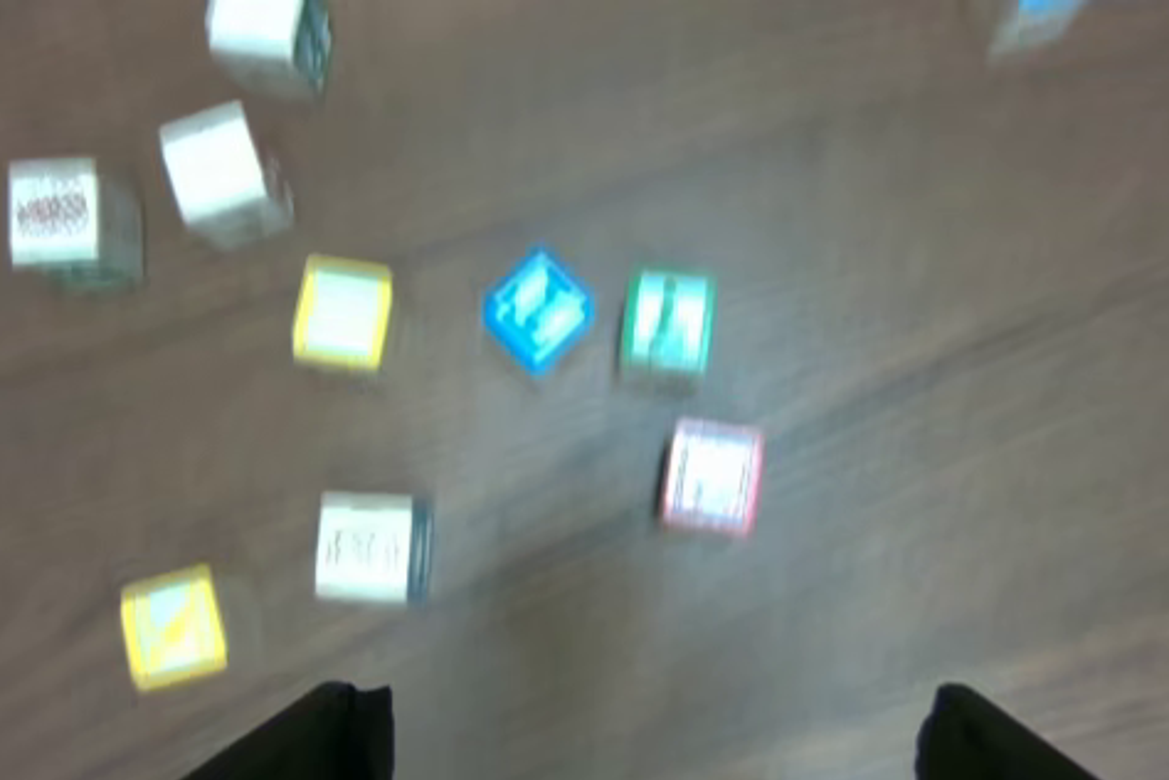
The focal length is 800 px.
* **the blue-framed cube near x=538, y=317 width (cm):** 3.3
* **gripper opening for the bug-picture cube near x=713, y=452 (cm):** 3.0
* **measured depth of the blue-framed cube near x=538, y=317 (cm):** 27.6
